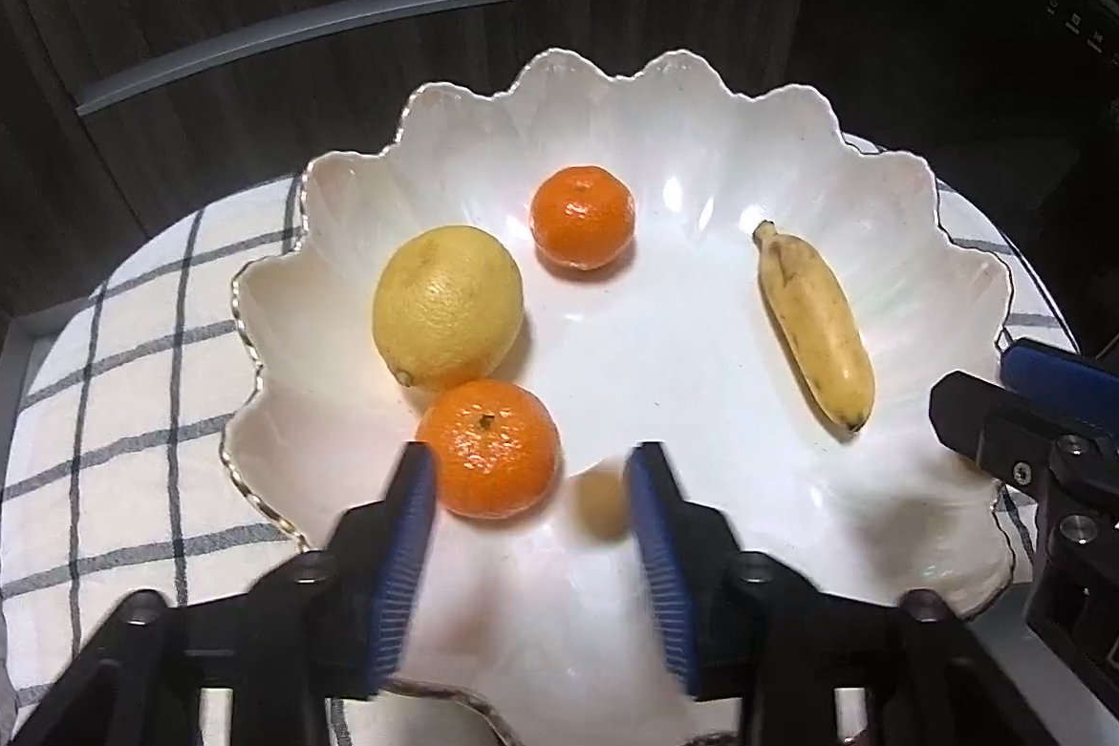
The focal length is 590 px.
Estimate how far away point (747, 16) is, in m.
0.731
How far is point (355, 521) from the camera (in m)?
0.094
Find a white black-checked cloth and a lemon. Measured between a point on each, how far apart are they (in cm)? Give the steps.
White black-checked cloth: at (121, 498), depth ≈ 20.5 cm
Lemon: at (451, 287), depth ≈ 19.3 cm
Difference across the image ≈ 18.0 cm
Depth difference = 20.5 - 19.3 = 1.2 cm
Total distance = √(difference across the image² + depth difference²) = √(18.0² + 1.2²) = 18.0 cm
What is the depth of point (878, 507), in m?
0.182
